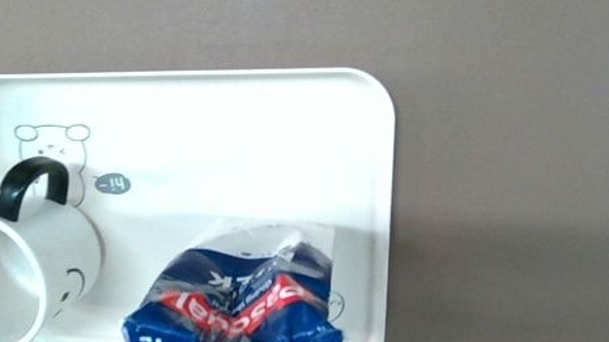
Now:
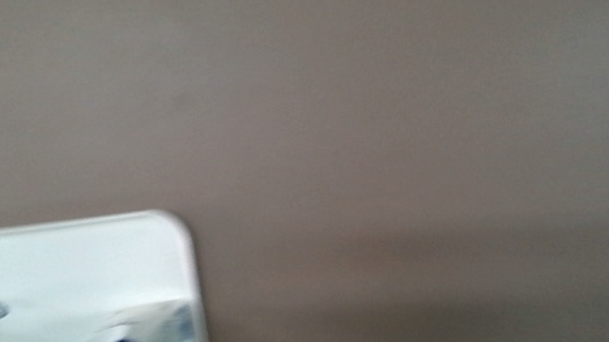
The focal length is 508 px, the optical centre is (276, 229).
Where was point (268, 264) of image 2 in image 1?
[492, 168]
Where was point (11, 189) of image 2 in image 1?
[160, 22]
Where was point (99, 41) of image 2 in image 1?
out of view
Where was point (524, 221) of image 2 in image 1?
out of view
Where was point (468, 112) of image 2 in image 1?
out of view
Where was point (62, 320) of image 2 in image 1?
[199, 207]
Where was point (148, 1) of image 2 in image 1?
out of view
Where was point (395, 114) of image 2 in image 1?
out of view
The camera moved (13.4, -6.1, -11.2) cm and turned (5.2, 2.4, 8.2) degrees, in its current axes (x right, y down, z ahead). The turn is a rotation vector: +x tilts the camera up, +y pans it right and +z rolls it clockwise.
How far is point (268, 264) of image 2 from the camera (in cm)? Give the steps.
Same point in image 1: (492, 168)
Lens distortion: small
Without the rotation = (492, 168) rotated by (-5.2, -2.4, -8.2) degrees = (458, 187)
Shift in x = 458 − 268 = 190 px
Pixels from centre = 458 − 276 = 182 px
Depth = (focal length × move right − pixels from centre × move ahead) / shift = (508 × 13.4 − 182 × (-11.2)) / 190 = (6807.2 − (-2038.4)) / 190 = 8845.6 / 190 = 46.6 cm
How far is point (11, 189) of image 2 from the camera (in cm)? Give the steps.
Same point in image 1: (160, 22)
Lens distortion: small
Without the rotation = (160, 22) rotated by (-5.2, -2.4, -8.2) degrees = (117, 91)
Shift in x = 117 − 11 = 106 px
Pixels from centre = 117 − 276 = -159 px
Depth = (focal length × move right − pixels from centre × move ahead) / shift = (508 × 13.4 − (-159) × (-11.2)) / 106 = (6807.2 − 1780.8) / 106 = 5026.4 / 106 = 47.4 cm
